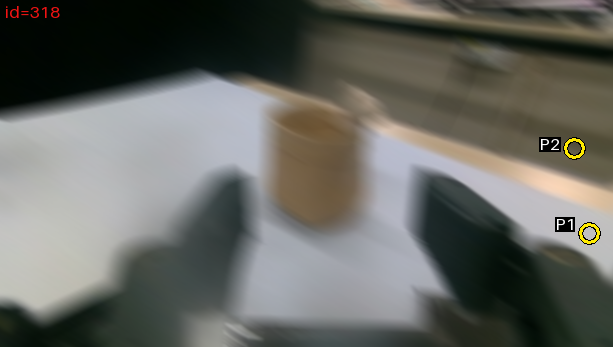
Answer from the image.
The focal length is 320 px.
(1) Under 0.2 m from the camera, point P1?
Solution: Nope
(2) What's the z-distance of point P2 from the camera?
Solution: I'd estimate 1.175 m.
